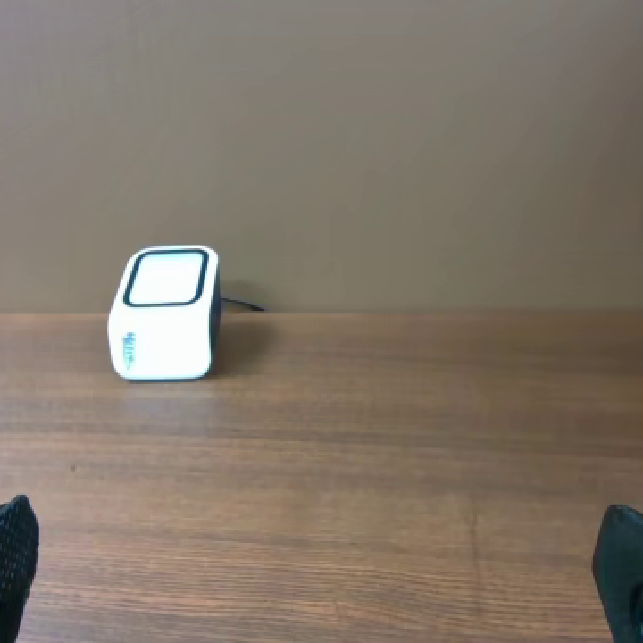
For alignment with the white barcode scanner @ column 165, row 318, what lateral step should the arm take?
13.4 centimetres left
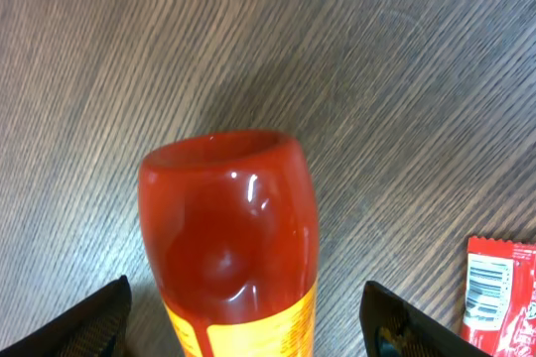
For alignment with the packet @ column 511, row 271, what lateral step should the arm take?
11.1 centimetres right
